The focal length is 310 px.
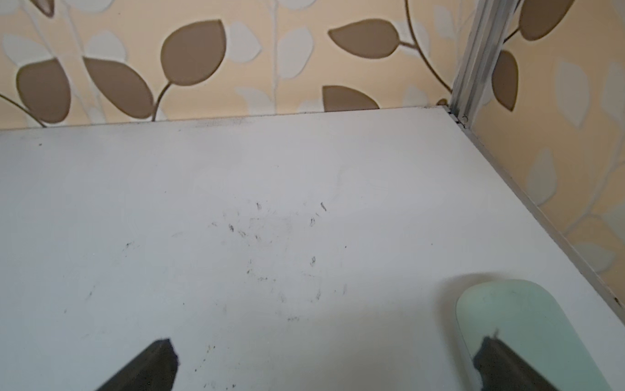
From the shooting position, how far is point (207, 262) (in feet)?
0.958

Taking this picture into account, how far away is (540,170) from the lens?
396 millimetres

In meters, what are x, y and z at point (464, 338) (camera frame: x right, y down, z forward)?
(0.103, 0.090, 0.209)

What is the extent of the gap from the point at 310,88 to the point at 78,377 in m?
0.417

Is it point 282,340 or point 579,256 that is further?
point 579,256

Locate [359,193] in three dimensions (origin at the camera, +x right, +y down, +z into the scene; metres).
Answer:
(0.055, -0.003, 0.355)

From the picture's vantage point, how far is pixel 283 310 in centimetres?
25.7

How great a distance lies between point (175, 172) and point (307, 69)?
240mm

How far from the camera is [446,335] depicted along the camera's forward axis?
0.785 feet

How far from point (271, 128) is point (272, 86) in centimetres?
7.4

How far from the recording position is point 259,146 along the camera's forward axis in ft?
1.389

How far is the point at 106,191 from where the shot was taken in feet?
1.194

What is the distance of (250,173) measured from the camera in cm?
38.3

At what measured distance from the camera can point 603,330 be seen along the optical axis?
0.776 ft

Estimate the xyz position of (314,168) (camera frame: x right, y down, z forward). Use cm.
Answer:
(0.4, -3.2, 38.7)

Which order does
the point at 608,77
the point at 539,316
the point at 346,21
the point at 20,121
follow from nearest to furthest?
the point at 539,316 → the point at 608,77 → the point at 346,21 → the point at 20,121

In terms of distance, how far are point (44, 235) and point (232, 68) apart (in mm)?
297

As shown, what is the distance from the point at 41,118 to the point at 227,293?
447mm

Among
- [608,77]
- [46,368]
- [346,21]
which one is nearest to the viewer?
[46,368]

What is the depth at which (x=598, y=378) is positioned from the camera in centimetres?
17.1

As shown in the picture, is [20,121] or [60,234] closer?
[60,234]

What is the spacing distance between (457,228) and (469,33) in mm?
318
